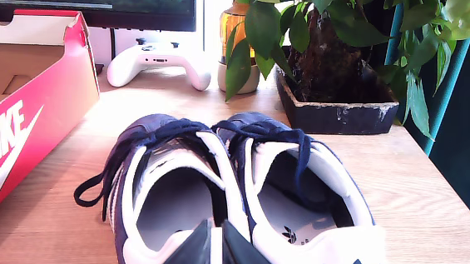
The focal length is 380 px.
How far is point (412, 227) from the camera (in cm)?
32.2
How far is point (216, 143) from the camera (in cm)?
26.6
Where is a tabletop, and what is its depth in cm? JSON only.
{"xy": [46, 232], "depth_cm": 31.5}
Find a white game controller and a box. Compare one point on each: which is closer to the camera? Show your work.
White game controller: pixel (156, 63), depth ≈ 58.4 cm
Box: pixel (14, 128), depth ≈ 32.6 cm
Compare the depths: 32.6 < 58.4
Answer: box
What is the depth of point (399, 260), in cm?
29.2
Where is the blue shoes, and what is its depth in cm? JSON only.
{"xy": [247, 199], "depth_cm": 23.5}
